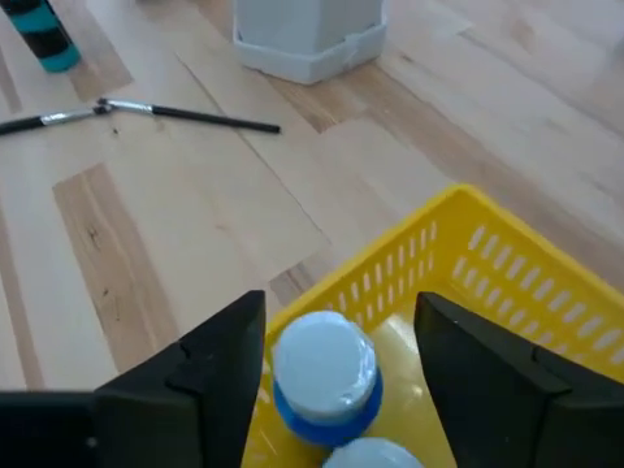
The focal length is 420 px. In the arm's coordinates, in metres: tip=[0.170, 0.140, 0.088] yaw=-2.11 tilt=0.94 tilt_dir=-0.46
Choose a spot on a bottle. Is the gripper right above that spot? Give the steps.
Bottle: pixel (325, 371)
Going straight down, the gripper lands at: (343, 321)
Offset right in the image ≈ -0.005 m
Offset up in the image ≈ -0.013 m
Image right, in the arm's axes = (cos(yaw), sin(yaw)) = (cos(-2.11), sin(-2.11)) = (-0.513, -0.858)
Image up, in the arm's axes = (-sin(yaw), cos(yaw)) = (0.858, -0.513)
Move = offset right · image right + offset up · image up = -0.005 · (-0.513, -0.858) + (-0.013) · (0.858, -0.513) = (-0.009, 0.011) m
Goal = tip + move = (0.170, 0.140) + (-0.009, 0.011) = (0.161, 0.151) m
Length of the move = √((-0.009)² + 0.011²) = 0.014 m
Lined up (within 0.02 m)? 0.014 < 0.02, so yes
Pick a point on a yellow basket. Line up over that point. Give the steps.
Yellow basket: pixel (537, 281)
Going straight down, the gripper lands at: (343, 321)
Offset right in the image ≈ 0.083 m
Offset up in the image ≈ 0.037 m
Image right, in the arm's axes = (cos(yaw), sin(yaw)) = (cos(-2.11), sin(-2.11)) = (-0.513, -0.858)
Image up, in the arm's axes = (-sin(yaw), cos(yaw)) = (0.858, -0.513)
Move = offset right · image right + offset up · image up = 0.083 · (-0.513, -0.858) + 0.037 · (0.858, -0.513) = (-0.011, -0.090) m
Goal = tip + move = (0.170, 0.140) + (-0.011, -0.090) = (0.159, 0.050) m
Length of the move = √((-0.011)² + (-0.090)²) = 0.091 m
Lined up before moving (within 0.02 m)? 0.091 ≥ 0.02, so no
